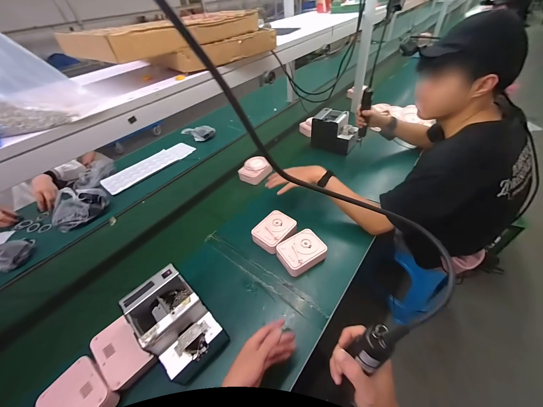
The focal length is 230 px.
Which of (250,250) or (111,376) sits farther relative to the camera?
(250,250)

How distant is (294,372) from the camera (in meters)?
0.488

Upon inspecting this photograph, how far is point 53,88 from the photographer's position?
355 mm

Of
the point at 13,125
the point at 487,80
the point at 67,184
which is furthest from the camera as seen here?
the point at 67,184

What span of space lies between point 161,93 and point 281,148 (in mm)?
812

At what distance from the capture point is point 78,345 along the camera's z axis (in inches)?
27.12

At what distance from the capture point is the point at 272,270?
2.182 feet

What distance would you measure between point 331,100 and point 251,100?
0.526 metres

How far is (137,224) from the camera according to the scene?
0.949 metres

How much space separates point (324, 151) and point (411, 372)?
1.116 m

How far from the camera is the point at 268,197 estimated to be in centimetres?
91.7

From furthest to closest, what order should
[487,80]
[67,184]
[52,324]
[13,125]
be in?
[67,184] > [52,324] > [487,80] > [13,125]

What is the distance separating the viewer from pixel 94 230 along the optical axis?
2.734 ft

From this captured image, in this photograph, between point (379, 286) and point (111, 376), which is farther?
point (379, 286)

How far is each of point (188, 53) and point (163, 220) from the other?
55.5 centimetres

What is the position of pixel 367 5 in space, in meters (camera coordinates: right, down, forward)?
(0.428, -0.880, 1.016)

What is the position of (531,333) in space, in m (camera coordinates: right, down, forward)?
(1.222, 0.613, 1.076)

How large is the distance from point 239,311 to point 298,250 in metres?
0.224

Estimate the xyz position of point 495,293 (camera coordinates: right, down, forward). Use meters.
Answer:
(1.169, 0.470, 1.193)

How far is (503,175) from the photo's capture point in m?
0.584

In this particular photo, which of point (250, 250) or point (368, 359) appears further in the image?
point (250, 250)

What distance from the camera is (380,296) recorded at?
1047 millimetres

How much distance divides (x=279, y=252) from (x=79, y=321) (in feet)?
2.110
